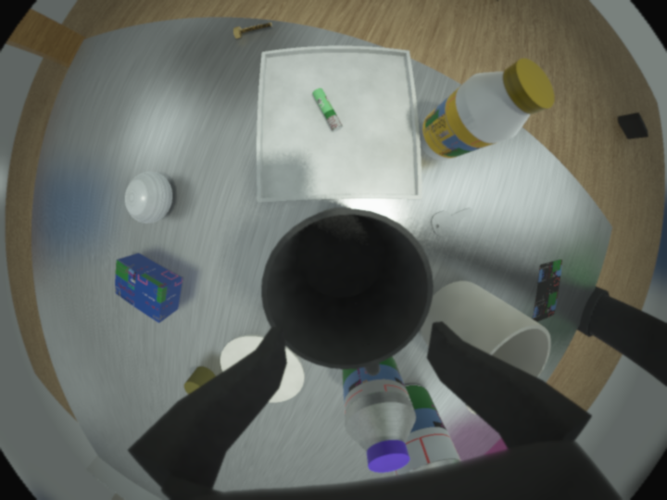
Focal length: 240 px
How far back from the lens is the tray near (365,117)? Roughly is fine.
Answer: Approximately 20 cm.
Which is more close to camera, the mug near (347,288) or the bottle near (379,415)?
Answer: The bottle.
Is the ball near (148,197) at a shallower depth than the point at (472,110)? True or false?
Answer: False.
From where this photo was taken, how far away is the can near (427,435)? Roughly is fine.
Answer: Approximately 17 cm.
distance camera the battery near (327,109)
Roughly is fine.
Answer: Approximately 19 cm.
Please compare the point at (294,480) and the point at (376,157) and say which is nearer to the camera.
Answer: The point at (376,157).
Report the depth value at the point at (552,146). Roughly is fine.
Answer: Approximately 96 cm.
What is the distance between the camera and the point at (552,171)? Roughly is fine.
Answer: Approximately 21 cm.
